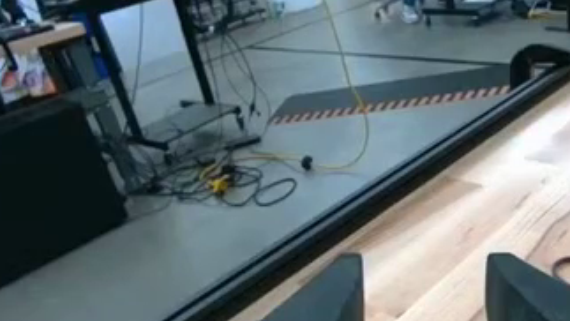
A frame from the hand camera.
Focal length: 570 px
So how far away from us is the surface at (405, 99) in this picture, in meters? No need to be exact. Answer in a sentence.
The estimated depth of the surface at (405, 99) from the camera is 3.2 metres.
depth from camera for the surface at (263, 36)
Use meters. No need to be exact. Answer in a sentence.
From the viewpoint of this photo, the surface at (263, 36) is 5.8 metres away.
Which is closer: the surface at (230, 240), the surface at (378, 122)? Answer in a sentence.
Looking at the surface at (230, 240) and the surface at (378, 122), the camera sits closer to the surface at (230, 240).
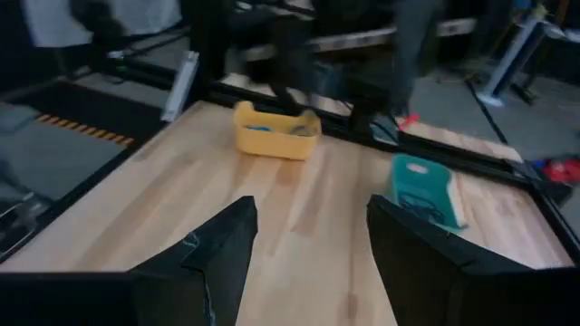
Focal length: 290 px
So how far away from us is the surface at (45, 62) in this picture, in meters? No need to be exact. Answer in a sentence.
The estimated depth of the surface at (45, 62) from the camera is 2.4 metres.
depth from camera for the surface at (47, 102)
Use meters. No need to be exact. Answer in a sentence.
From the viewpoint of this photo, the surface at (47, 102) is 2.1 metres away.
Which is closer: the surface at (23, 165), the surface at (405, 273)? Answer in a sentence.
Looking at the surface at (23, 165) and the surface at (405, 273), the camera sits closer to the surface at (405, 273).
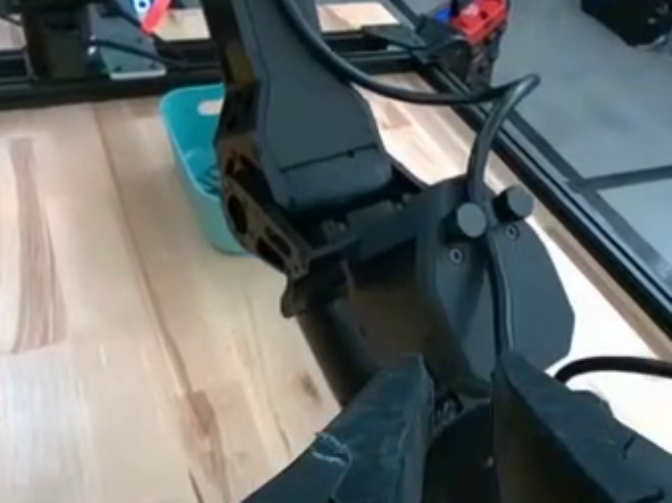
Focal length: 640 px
So how far away from us is the surface at (593, 129) in this picture, in meters? No need to be exact. Answer in a sentence.
The estimated depth of the surface at (593, 129) from the camera is 2.5 metres.
depth from camera for the surface at (175, 347)
Use meters. No need to be exact. Answer in a sentence.
From the viewpoint of this photo, the surface at (175, 347) is 0.4 metres away.
Which is closer: the surface at (66, 4), the surface at (653, 149)? Answer in a sentence.
Looking at the surface at (66, 4) and the surface at (653, 149), the camera sits closer to the surface at (66, 4).
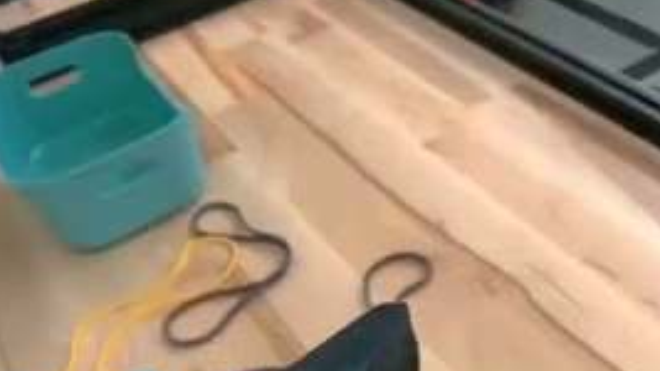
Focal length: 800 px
So how far away from us is the surface at (245, 25) in this picture, in meters? No need to be exact. Answer in a sentence.
The estimated depth of the surface at (245, 25) from the camera is 0.7 metres.
depth from camera for the surface at (636, 295)
Use meters. No need to be exact. Answer in a sentence.
From the viewpoint of this photo, the surface at (636, 295) is 0.4 metres away.
